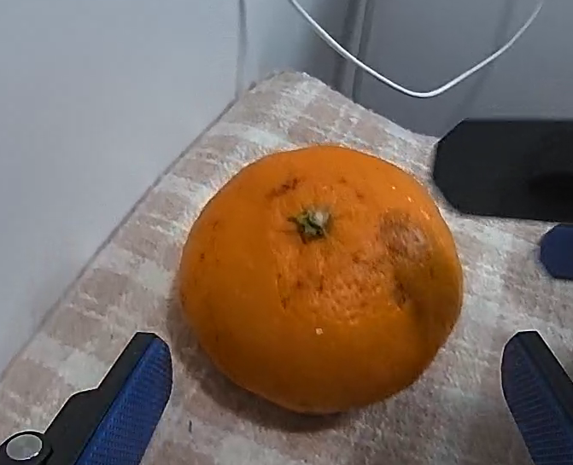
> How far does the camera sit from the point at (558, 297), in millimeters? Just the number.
175
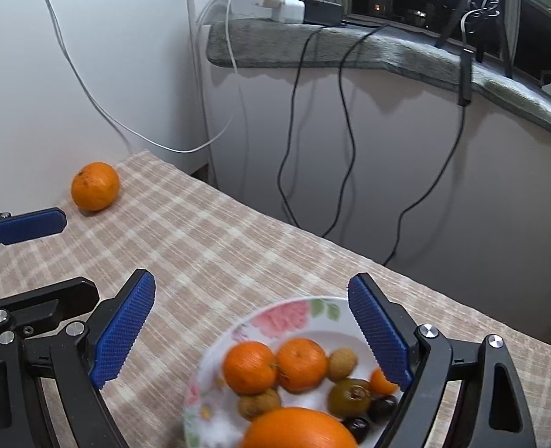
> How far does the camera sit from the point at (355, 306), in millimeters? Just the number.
108
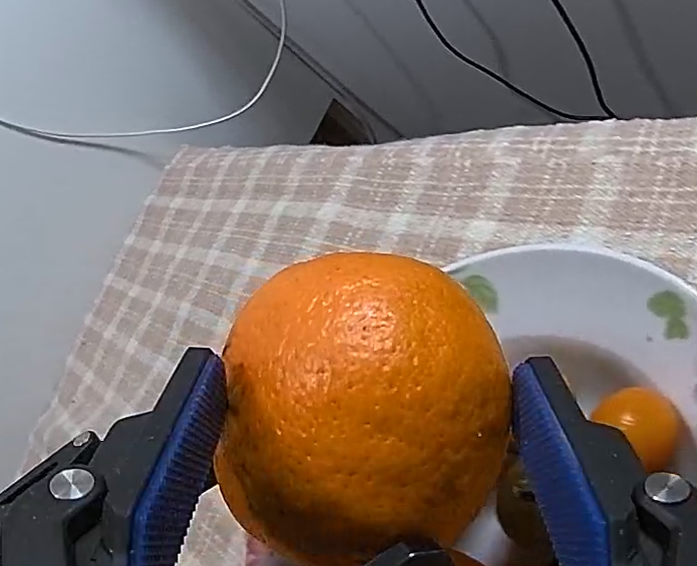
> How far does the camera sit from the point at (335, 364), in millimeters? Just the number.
107
